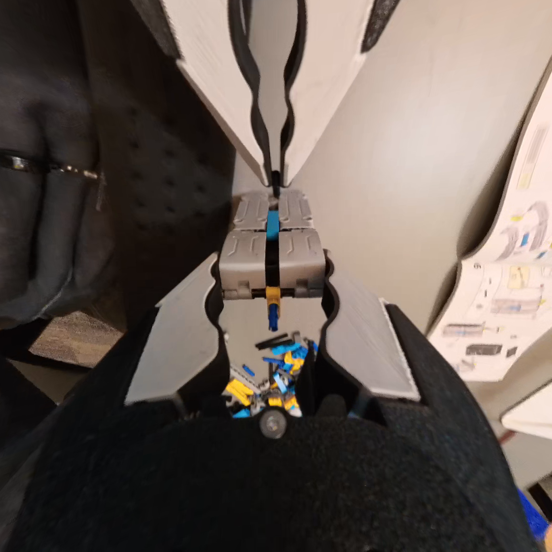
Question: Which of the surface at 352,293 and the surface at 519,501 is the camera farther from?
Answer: surface at 352,293

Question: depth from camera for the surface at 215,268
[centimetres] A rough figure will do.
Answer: 12

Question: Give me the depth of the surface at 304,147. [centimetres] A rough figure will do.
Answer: 10

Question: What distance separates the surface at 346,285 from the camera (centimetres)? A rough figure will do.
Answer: 10

